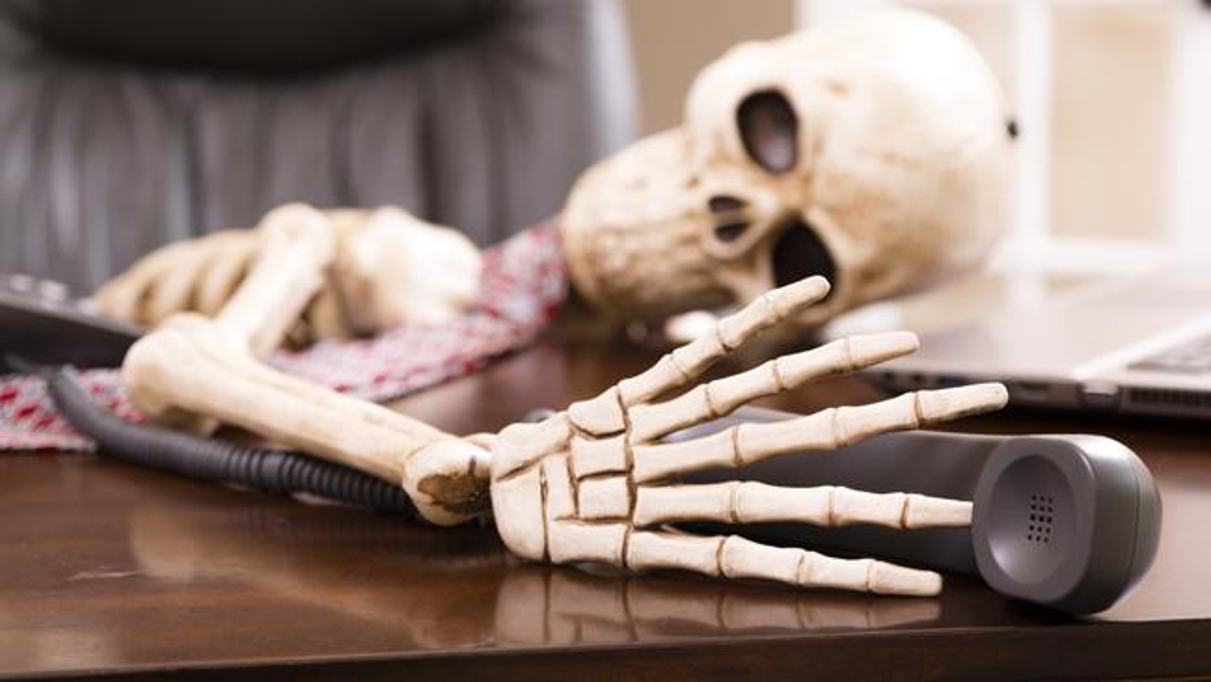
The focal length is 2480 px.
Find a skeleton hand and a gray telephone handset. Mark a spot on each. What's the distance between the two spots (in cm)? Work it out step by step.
Skeleton hand: pixel (641, 494), depth ≈ 76.4 cm
Gray telephone handset: pixel (1012, 494), depth ≈ 71.1 cm
Offset across the image ≈ 10.6 cm
Depth offset = 76.4 - 71.1 = 5.3 cm
Straight-line distance = √(offset across the image² + depth offset²) = √(10.6² + 5.3²) = 11.9 cm
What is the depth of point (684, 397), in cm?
76.5
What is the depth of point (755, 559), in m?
0.737
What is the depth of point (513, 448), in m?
0.790
